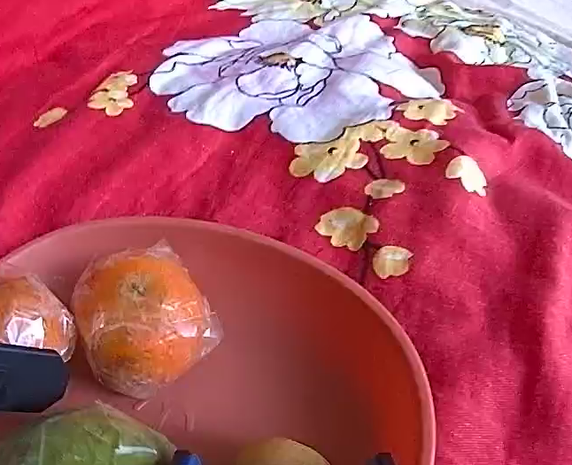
Could you estimate how far the surface at (29, 431) is from the camera? Answer: About 11.0 centimeters.
Could you estimate how far the surface at (236, 92) is from the camera? Answer: About 26.8 centimeters.
Could you estimate how far the surface at (291, 29) is from the camera? Answer: About 35.6 centimeters.
Could you estimate how far the surface at (81, 326) is from the camera? Answer: About 14.8 centimeters.
Could you estimate how far the surface at (164, 298) is from the camera? Answer: About 15.1 centimeters.
Could you estimate how far the surface at (71, 99) is from the camera? Answer: About 27.2 centimeters.
The surface at (210, 72) is how far from the camera? Answer: Close to 29.4 centimeters.
Based on this photo, what's the distance between the surface at (291, 29) and the surface at (210, 72)? Answer: About 9.2 centimeters apart.
